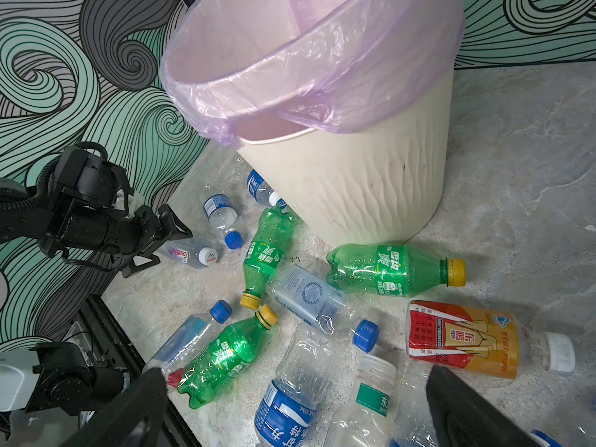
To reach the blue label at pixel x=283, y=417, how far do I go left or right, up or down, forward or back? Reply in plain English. Should be 1.0 cm to the left, 21.3 cm down and 11.2 cm forward.
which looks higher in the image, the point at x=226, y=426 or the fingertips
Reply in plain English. In the image, the fingertips appear higher than the point at x=226, y=426.
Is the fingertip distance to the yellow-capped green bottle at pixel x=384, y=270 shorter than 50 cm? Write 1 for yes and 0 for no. 1
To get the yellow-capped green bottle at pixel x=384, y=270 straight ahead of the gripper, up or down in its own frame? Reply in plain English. In gripper coordinates, pointing straight at the yellow-capped green bottle at pixel x=384, y=270 requires the gripper to move down.
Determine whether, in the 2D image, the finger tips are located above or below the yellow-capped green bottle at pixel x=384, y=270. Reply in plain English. The finger tips appear below the yellow-capped green bottle at pixel x=384, y=270 in the 2D image.
